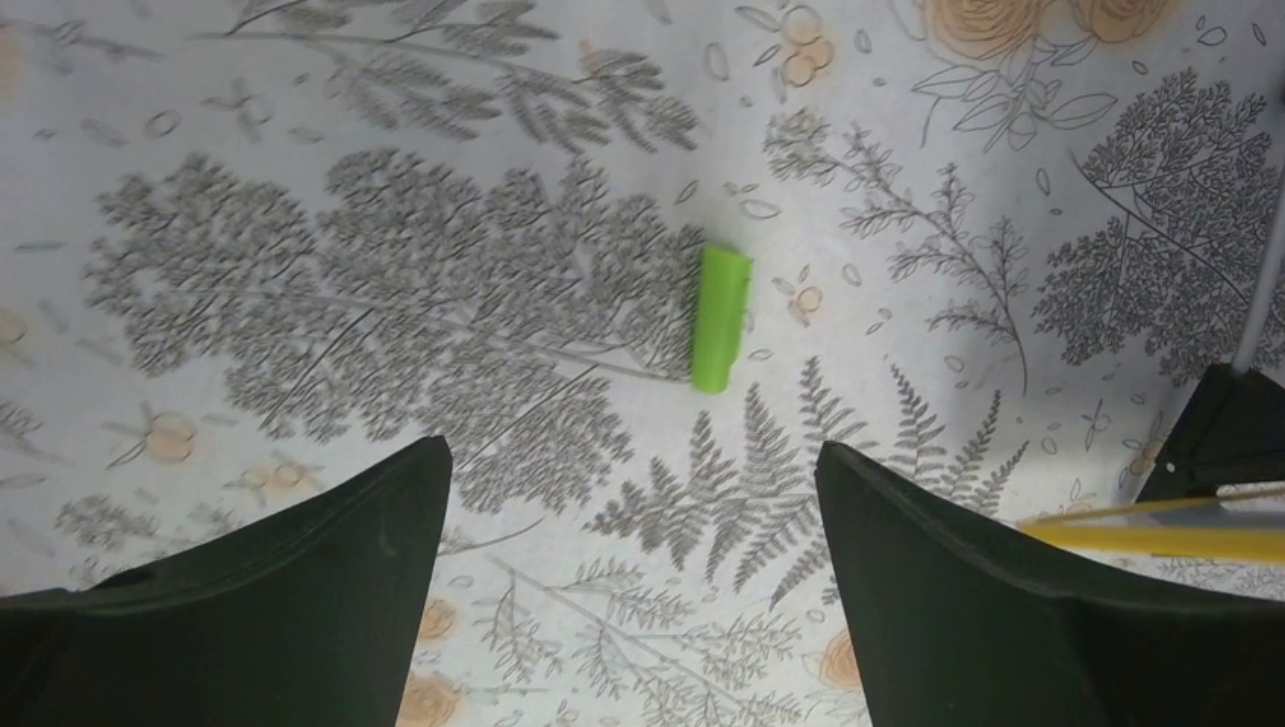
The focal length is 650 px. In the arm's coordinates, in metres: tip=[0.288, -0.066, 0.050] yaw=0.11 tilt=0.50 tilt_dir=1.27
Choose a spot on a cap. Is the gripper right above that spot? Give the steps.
Cap: at (720, 318)
Going straight down, the gripper lands at: (606, 377)
Offset right in the picture ≈ 0.030 m
Offset up in the picture ≈ 0.019 m
Picture right, in the arm's axes = (cos(yaw), sin(yaw)) = (cos(0.11), sin(0.11)) = (0.994, 0.110)
Picture up, in the arm's axes = (-sin(yaw), cos(yaw)) = (-0.110, 0.994)
Move = offset right * picture right + offset up * picture up = 0.030 * (0.994, 0.110) + 0.019 * (-0.110, 0.994) = (0.028, 0.022) m
Goal = tip + move = (0.288, -0.066) + (0.028, 0.022) = (0.316, -0.044) m
Length of the move = sqrt(0.028^2 + 0.022^2) = 0.036 m
Lined up (within 0.02 m)? 0.036 >= 0.02, so no
